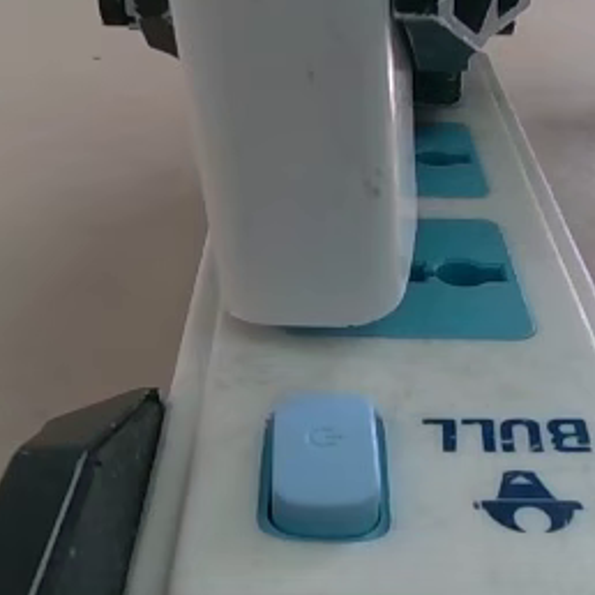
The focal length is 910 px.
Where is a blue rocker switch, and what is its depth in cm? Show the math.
Location: (326, 487)
Opposite edges: (266, 465), (383, 465)
Size in the image = 383 - 266 = 117 px
Actual size ≈ 1.2 cm
Distance from the camera = focal length × actual size / size in the image = 910 × 1.2 / 117 = 9.3 cm
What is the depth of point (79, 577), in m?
0.072
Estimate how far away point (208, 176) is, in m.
0.102
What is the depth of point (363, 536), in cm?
9.0
